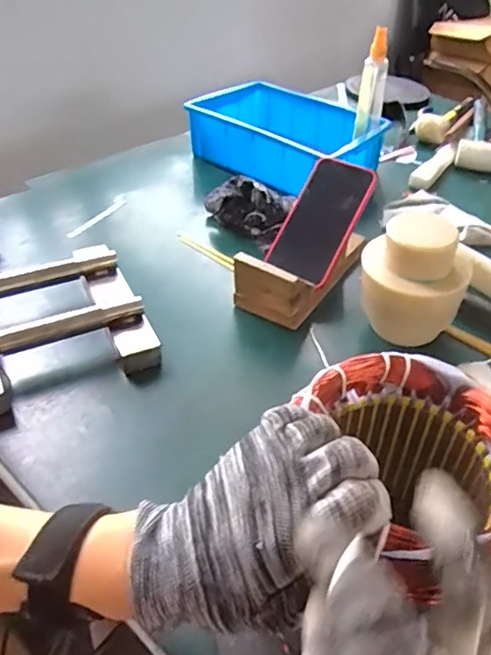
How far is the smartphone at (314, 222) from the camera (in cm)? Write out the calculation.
Edges: (353, 165), (293, 275)
True size across the view ~ 15.0 cm
Size in the image = sqrt((353 - 293)**2 + (275 - 165)**2) = 125 px
Focal length ~ 530 px
Depth = focal length * true size / size in the image = 530 * 15.0 / 125 = 63.6 cm
